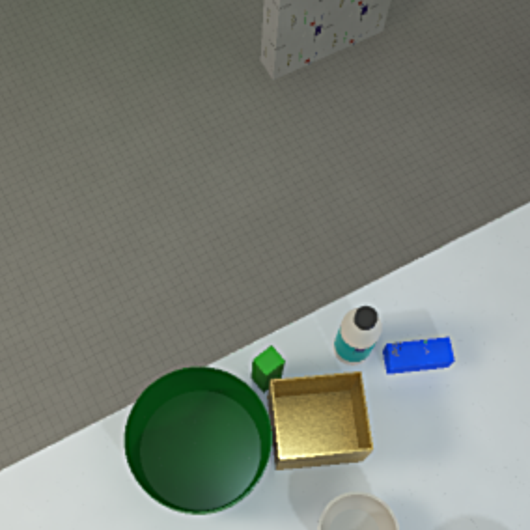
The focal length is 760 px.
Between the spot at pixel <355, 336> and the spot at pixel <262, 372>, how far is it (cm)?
about 13.2 centimeters
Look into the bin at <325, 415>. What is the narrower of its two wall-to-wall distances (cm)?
about 10.0 centimeters
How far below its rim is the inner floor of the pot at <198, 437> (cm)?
about 8.0 centimeters
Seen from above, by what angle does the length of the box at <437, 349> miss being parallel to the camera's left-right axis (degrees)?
about 8 deg
